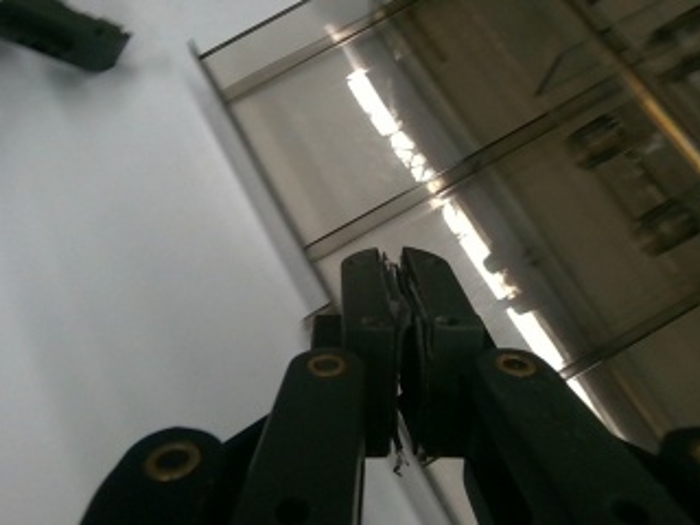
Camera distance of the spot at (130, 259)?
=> Roughly 16.9 cm.
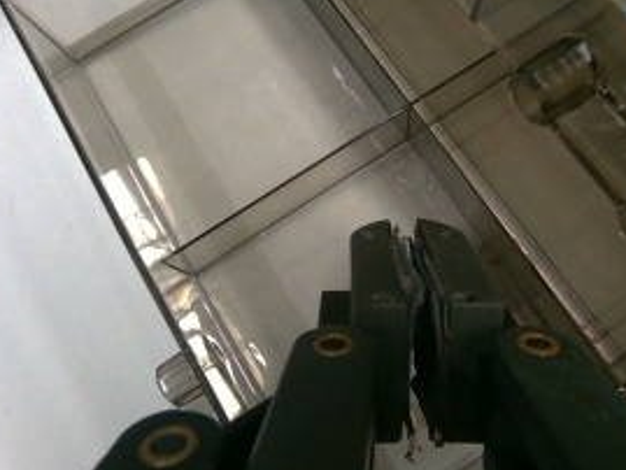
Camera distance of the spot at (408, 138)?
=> Roughly 12.6 cm.
